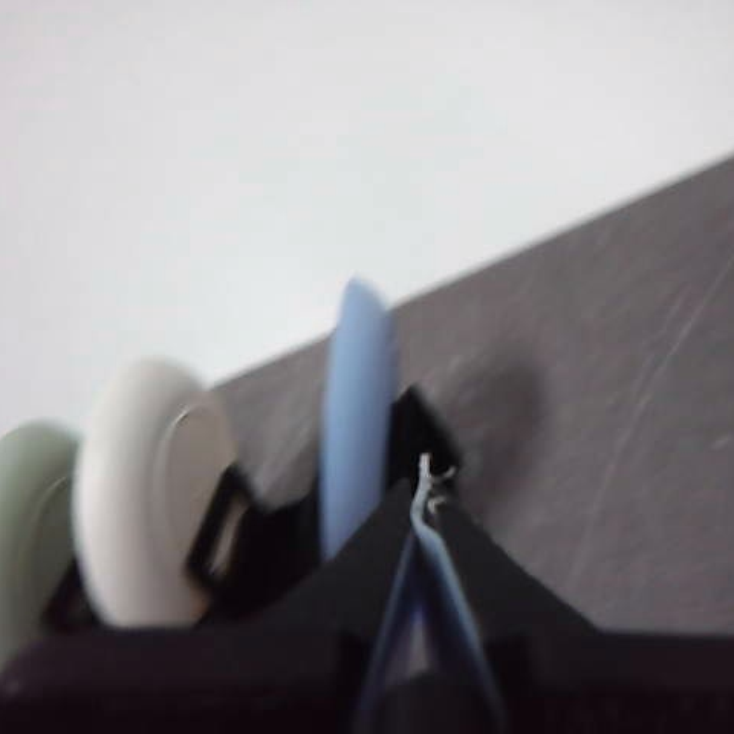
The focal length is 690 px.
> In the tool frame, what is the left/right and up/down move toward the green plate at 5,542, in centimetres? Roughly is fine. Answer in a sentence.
The lateral and vertical move bringing the gripper in line with the green plate at 5,542 is 27 centimetres left and 20 centimetres down.
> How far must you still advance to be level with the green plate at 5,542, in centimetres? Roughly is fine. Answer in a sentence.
Projected onto the approach axis, the distance from the fingertips to the green plate at 5,542 comes to 27 centimetres.
